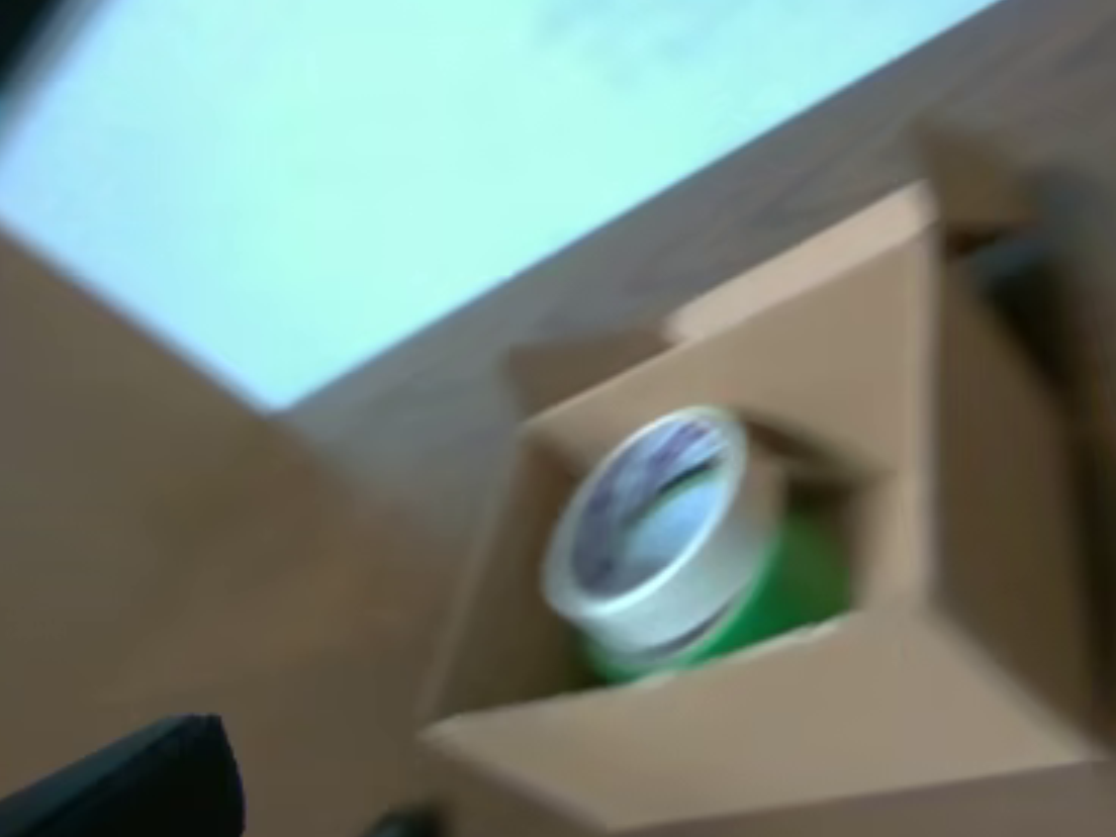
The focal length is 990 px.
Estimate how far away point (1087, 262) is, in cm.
39.7
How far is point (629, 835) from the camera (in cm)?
37.2
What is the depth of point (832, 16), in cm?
61.8
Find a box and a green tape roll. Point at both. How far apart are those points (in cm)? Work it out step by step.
Box: pixel (923, 692), depth ≈ 25.3 cm
Green tape roll: pixel (802, 586), depth ≈ 34.8 cm
Gap across the image ≈ 2.4 cm
Depth gap = 34.8 - 25.3 = 9.5 cm
Distance = √(gap across the image² + depth gap²) = √(2.4² + 9.5²) = 9.8 cm
